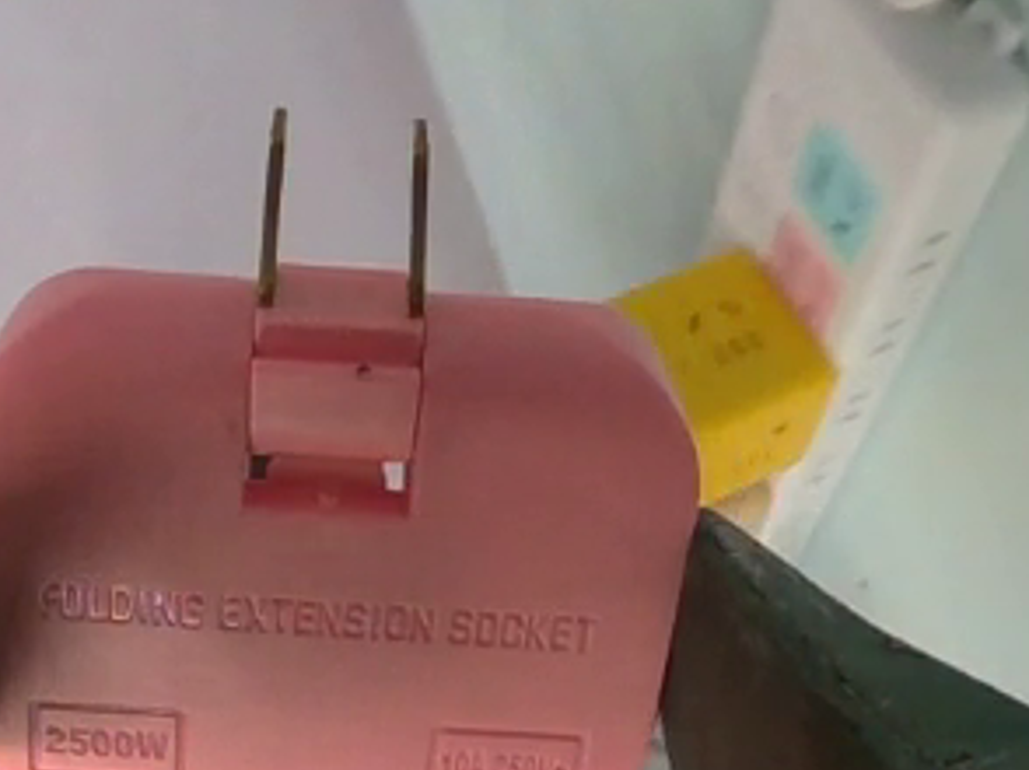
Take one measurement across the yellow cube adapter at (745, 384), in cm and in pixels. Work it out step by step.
Real size: about 7.4 cm
Edges: (693, 267), (783, 469)
Apparent size = sqrt((783 - 693)^2 + (469 - 267)^2) = 221 px
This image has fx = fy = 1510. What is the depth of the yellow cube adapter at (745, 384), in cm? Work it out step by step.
Depth = focal length * real size / apparent size = 1510 * 7.4 / 221 = 50.6 cm
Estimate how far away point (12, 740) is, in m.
0.135
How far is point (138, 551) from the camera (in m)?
0.130
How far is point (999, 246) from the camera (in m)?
0.431
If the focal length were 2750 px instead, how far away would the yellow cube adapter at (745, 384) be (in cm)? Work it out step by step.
Depth = focal length * real size / apparent size = 2750 * 7.4 / 221 = 92.1 cm
